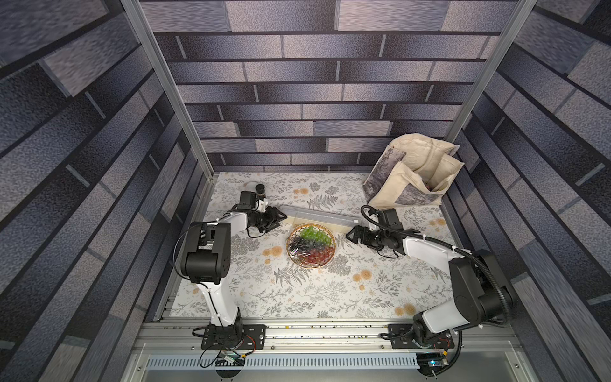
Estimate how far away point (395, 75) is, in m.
0.899
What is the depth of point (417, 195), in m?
0.972
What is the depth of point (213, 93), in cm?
93.8
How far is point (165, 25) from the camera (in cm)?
75.8
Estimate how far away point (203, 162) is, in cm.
119.0
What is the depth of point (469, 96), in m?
0.925
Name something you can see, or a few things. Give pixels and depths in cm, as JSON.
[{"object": "beige canvas tote bag", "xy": [414, 170], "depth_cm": 109.1}, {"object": "aluminium front rail frame", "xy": [350, 351], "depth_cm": 74.4}]
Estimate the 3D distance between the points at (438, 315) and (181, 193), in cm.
103.7
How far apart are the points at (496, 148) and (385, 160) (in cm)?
37.9
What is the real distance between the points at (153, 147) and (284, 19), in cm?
63.0
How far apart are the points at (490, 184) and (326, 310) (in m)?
0.758
